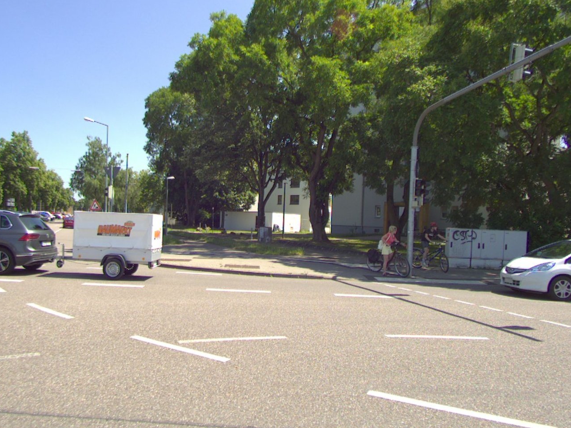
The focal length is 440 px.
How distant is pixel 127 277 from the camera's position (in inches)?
433

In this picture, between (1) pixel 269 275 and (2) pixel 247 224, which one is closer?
(1) pixel 269 275

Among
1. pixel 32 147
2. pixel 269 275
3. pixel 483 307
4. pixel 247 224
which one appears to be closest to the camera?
pixel 483 307

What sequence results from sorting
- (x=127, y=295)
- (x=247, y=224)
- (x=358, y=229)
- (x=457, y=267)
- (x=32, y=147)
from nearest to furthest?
(x=127, y=295) < (x=457, y=267) < (x=358, y=229) < (x=247, y=224) < (x=32, y=147)

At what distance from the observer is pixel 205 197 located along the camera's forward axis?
2401 inches

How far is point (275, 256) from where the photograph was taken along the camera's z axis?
18973mm

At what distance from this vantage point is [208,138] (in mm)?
39678

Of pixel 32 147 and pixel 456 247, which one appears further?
pixel 32 147

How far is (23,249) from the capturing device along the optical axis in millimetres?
10305

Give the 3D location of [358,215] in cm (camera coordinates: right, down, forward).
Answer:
(793, 15, 5076)

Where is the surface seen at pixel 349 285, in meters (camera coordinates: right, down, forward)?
(1.65, 1.81, 11.86)

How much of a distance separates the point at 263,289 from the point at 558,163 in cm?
1418

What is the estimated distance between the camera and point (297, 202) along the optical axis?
7808 cm

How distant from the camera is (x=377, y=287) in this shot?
11.9m

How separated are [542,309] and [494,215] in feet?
39.7

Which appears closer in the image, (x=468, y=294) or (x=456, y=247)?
(x=468, y=294)

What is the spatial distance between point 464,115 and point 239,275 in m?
9.74

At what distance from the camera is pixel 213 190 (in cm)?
5805

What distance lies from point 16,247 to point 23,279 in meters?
1.24

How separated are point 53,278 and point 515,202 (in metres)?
17.4

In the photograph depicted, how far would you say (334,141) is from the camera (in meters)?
30.7

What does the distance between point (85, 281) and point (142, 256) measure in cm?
152

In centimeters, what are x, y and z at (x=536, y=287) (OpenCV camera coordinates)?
(592, 171, 1147)
